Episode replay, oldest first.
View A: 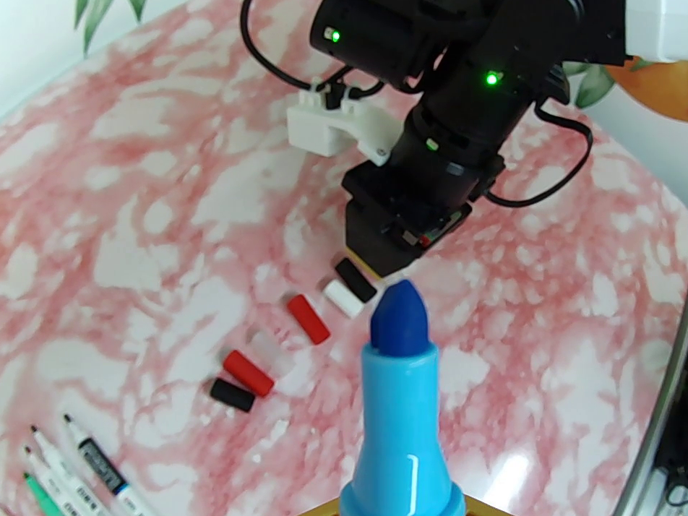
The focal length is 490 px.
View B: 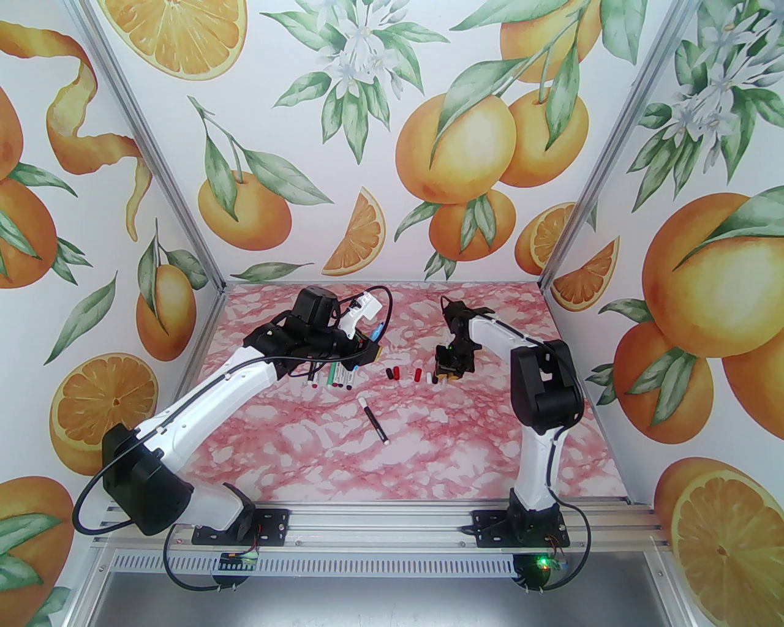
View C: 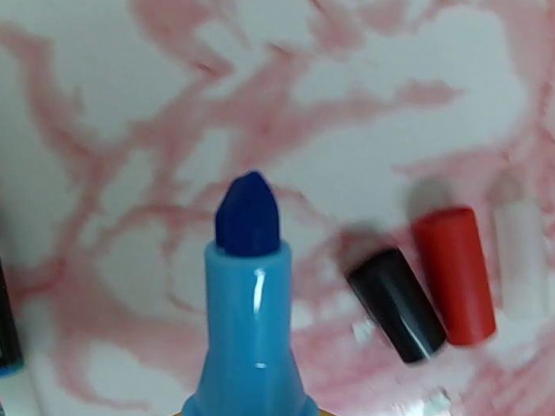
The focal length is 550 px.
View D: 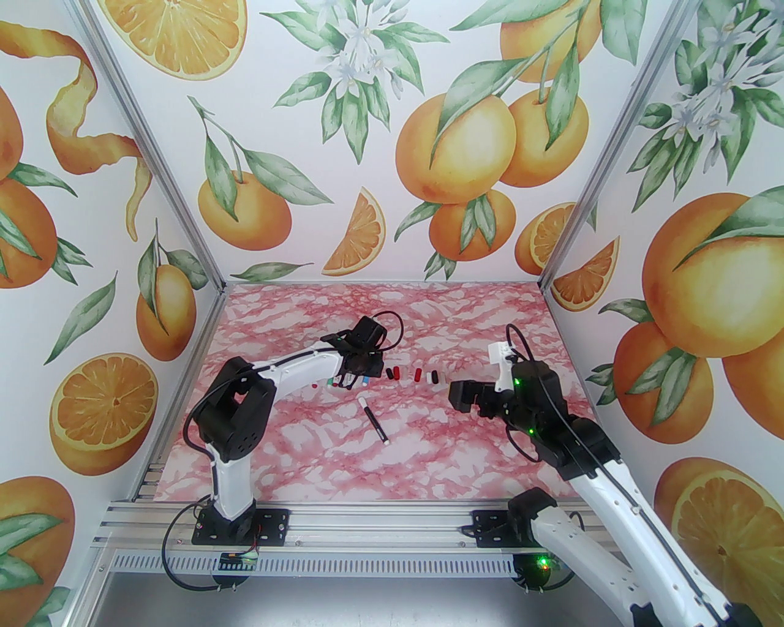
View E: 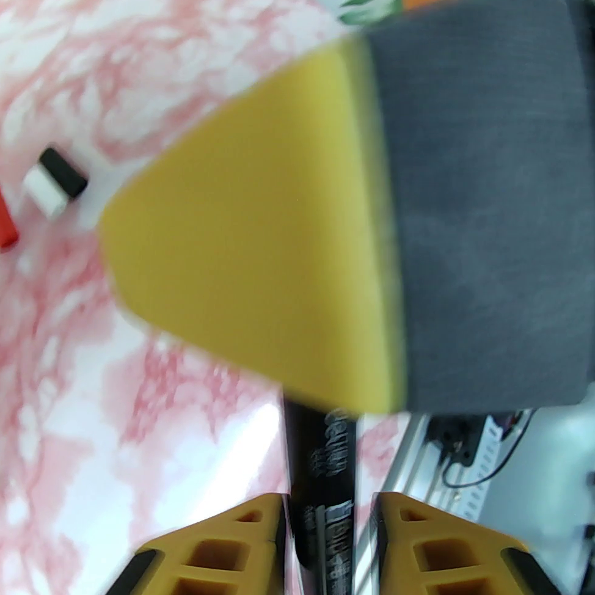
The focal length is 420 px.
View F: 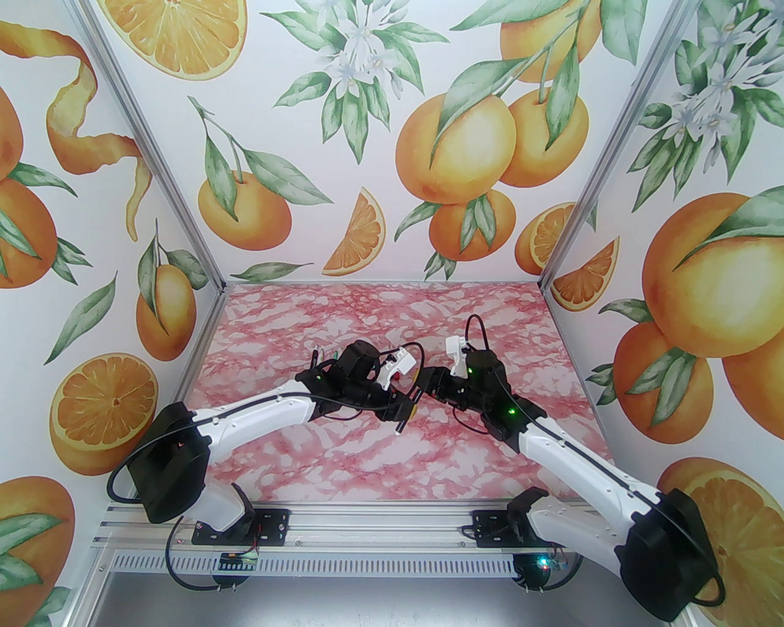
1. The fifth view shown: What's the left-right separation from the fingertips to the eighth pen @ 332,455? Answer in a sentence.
Taken left-right from the claw, the eighth pen @ 332,455 is located 0.5 centimeters to the right.
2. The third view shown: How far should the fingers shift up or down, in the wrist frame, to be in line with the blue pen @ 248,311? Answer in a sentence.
The vertical component of the blue pen @ 248,311's offset from the gripper axis, in the wrist image, is 5.0 centimeters up.
